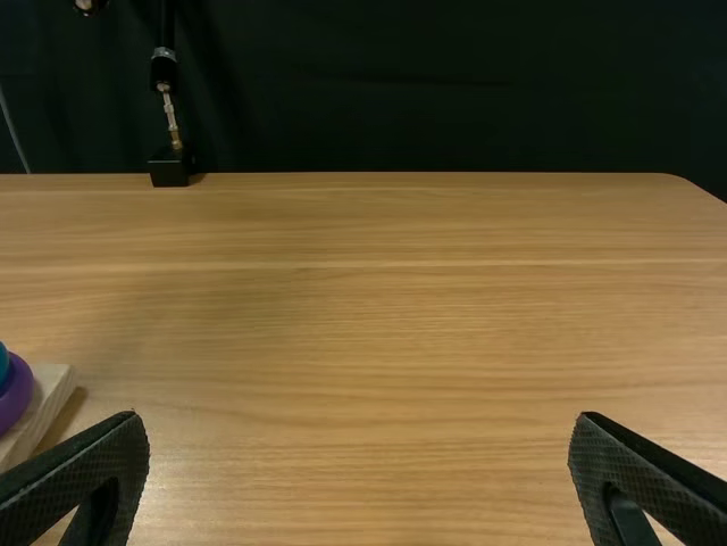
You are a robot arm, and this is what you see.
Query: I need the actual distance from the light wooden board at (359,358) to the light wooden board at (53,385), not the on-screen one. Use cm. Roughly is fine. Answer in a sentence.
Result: I'd say 20 centimetres.
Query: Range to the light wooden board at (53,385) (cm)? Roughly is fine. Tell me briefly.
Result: Estimated at 27 centimetres.
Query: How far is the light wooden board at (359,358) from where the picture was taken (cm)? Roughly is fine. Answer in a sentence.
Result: That's 32 centimetres.
